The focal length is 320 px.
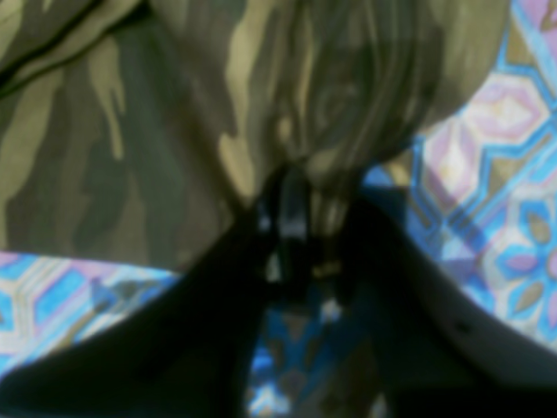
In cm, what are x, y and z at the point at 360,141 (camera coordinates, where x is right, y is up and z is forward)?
(2.9, 2.4, 11.1)

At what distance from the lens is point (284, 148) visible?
11.2 cm

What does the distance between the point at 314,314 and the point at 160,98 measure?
0.092 m

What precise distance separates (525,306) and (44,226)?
20.4 centimetres

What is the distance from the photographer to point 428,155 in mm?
131

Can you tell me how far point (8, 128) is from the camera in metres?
0.109

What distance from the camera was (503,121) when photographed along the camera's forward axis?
0.131 metres

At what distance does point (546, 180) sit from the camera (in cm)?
13.6

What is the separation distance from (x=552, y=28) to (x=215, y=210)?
16.5 cm

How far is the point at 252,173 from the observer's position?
11.2 centimetres

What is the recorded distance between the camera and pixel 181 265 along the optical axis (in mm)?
116

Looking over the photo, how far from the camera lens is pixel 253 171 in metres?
0.112

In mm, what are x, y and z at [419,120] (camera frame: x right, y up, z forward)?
(55, 34, 118)

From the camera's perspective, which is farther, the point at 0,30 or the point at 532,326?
the point at 532,326

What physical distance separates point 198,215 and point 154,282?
0.028m

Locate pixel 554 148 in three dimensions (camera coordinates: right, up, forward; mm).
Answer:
(129, 29, 134)

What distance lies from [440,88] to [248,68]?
0.236 feet

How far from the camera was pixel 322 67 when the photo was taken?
110mm

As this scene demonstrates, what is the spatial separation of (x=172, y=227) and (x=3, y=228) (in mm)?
52
